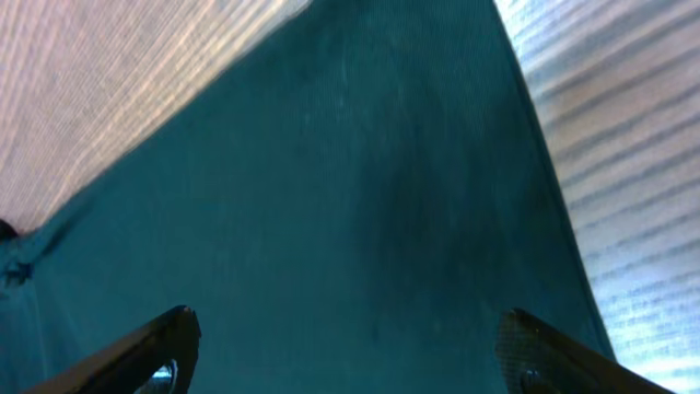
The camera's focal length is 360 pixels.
### How close are the fingertips to the dark fabric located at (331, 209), distance-wise? Reply in plain English.
The dark fabric is 9.0 cm away.

